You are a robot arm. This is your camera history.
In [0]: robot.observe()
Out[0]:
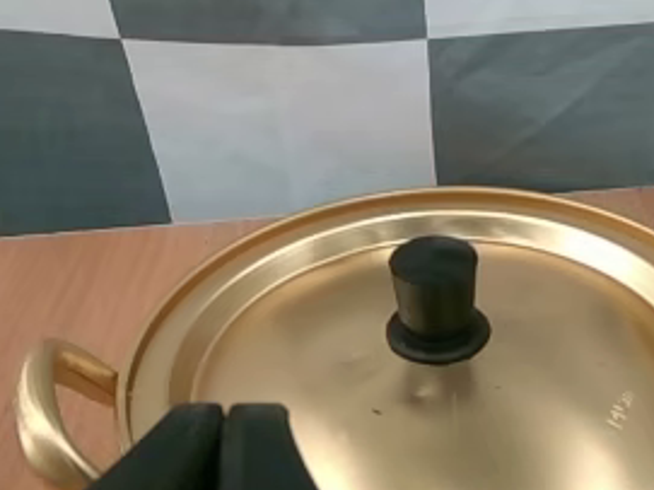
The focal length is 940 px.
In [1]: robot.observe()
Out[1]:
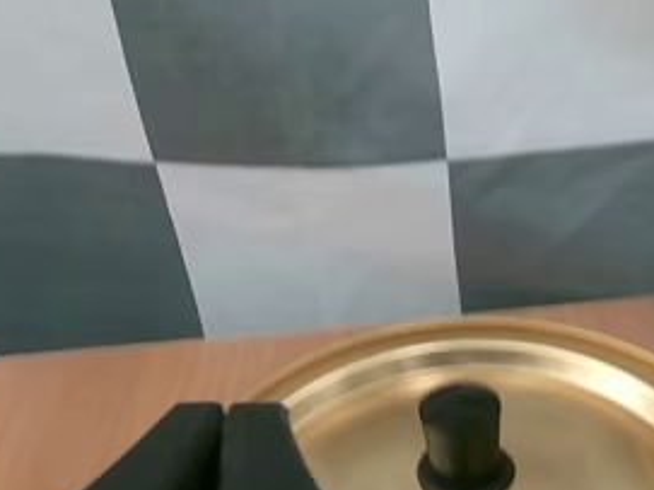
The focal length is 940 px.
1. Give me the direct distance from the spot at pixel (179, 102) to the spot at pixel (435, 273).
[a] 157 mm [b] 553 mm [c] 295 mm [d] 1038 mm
[a] 157 mm
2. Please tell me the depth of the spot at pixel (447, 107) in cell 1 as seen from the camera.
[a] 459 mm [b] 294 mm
[a] 459 mm
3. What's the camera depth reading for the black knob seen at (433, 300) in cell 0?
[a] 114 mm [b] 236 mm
[b] 236 mm
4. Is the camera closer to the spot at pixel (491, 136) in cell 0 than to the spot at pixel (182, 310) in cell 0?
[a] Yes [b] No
[b] No
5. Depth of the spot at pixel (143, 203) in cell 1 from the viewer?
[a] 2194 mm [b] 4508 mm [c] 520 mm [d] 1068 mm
[c] 520 mm
